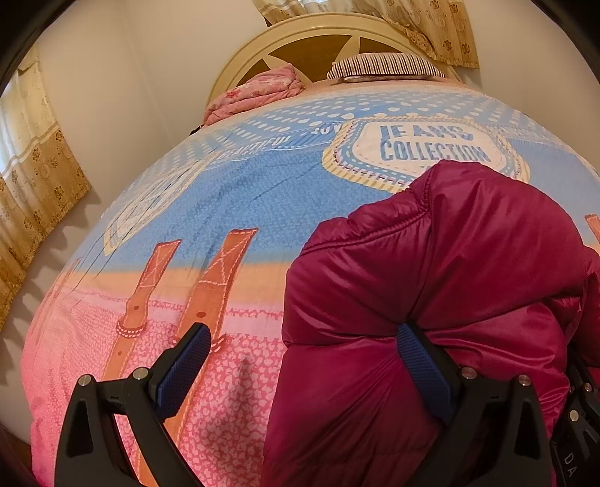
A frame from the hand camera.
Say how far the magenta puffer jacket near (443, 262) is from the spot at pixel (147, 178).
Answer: Somewhere around 876 millimetres.
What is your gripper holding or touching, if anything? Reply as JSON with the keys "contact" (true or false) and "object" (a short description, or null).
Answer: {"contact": true, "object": "shiny magenta padded fabric, like a puffer jacket"}
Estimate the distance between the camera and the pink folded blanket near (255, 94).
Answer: Approximately 965 millimetres.
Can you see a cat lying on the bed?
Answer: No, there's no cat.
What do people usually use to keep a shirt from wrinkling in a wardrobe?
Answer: A clothes hanger
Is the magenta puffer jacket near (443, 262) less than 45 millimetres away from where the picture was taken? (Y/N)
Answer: N
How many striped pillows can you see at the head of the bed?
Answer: One
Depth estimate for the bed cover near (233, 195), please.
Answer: The depth is 296 millimetres.
